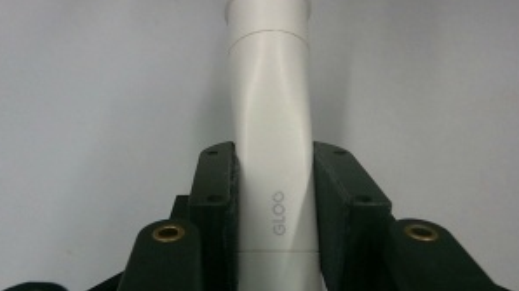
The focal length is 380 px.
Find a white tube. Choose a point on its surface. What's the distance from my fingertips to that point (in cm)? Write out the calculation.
Where the fingertips would meet: pixel (279, 200), depth ~ 11.2 cm
White tube: pixel (267, 13), depth ~ 9.6 cm
Forward = object depth - fingertip depth = 9.6 - 11.2 = -1.6 cm
Right of the fingertips ~ -0.4 cm
Down from the fingertips ~ -4.8 cm
Straight-line distance = sqrt(forward**2 + right**2 + down**2) = sqrt((-1.6)**2 + (-0.4)**2 + (-4.8)**2) = 5.1 cm
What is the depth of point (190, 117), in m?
0.146
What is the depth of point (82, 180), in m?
0.136
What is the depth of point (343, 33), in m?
0.161
